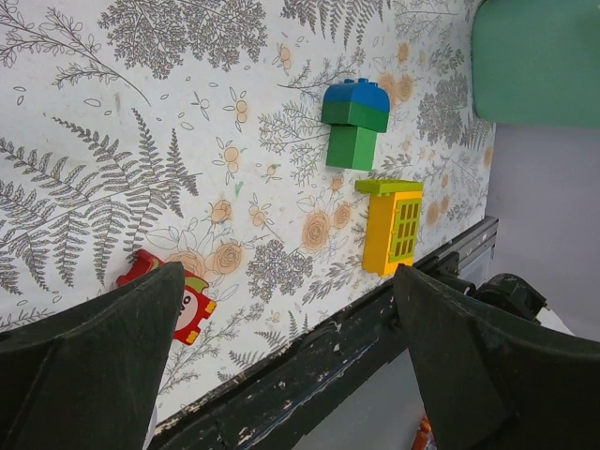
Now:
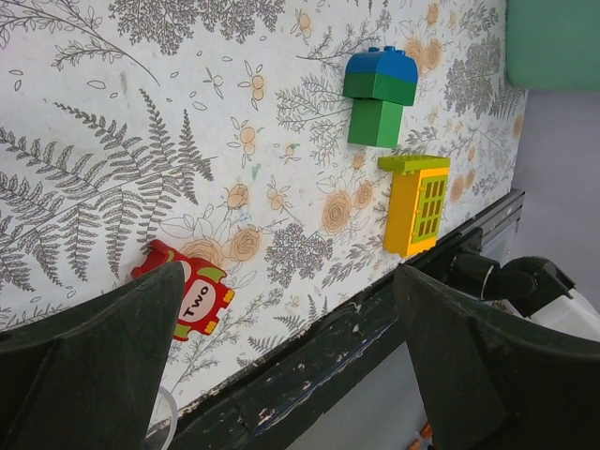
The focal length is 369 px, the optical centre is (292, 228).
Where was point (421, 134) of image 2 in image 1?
[396, 160]
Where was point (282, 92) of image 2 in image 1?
[264, 116]
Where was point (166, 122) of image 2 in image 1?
[155, 139]
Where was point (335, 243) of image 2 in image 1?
[314, 261]
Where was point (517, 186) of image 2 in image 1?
[490, 213]
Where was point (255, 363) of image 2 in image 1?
[236, 379]
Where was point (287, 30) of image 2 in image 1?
[269, 61]
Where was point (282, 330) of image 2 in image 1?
[263, 345]
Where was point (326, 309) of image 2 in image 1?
[307, 327]
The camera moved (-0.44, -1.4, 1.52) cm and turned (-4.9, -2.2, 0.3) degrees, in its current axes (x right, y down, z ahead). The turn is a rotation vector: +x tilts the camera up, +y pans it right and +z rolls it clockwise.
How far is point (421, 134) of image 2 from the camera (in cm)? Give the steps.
Match in image 1: (396, 160)
Lens distortion: small
With the camera's turn undone = (396, 160) rotated by (4.9, 2.2, -0.3) degrees = (413, 125)
Disparity in y = 125 - 134 = -9 px, too small to triangulate
Depth by eye ≈ 41.7 cm
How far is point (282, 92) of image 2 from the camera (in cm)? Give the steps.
Match in image 1: (264, 116)
Lens distortion: small
With the camera's turn undone = (264, 116) rotated by (4.9, 2.2, -0.3) degrees = (277, 81)
Disparity in y = 81 - 92 = -11 px
Pixels from centre = 81 - 228 = -147 px
Depth = (focal length * move down - pixels from centre * move ahead) / disparity = (369 * (-1.4) - (-147) * 1.52) / (-11) = (-516.6 - (-223.44)) / (-11) = -293.16 / (-11) = 26.7 cm
